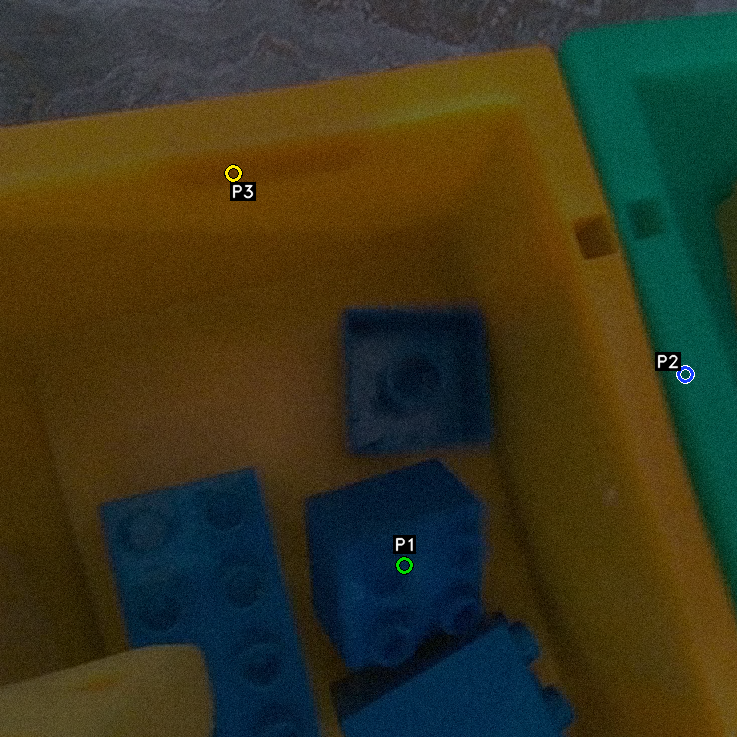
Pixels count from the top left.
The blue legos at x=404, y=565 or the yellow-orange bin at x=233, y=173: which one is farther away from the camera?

blue legos

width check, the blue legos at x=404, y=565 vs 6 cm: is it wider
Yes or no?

no

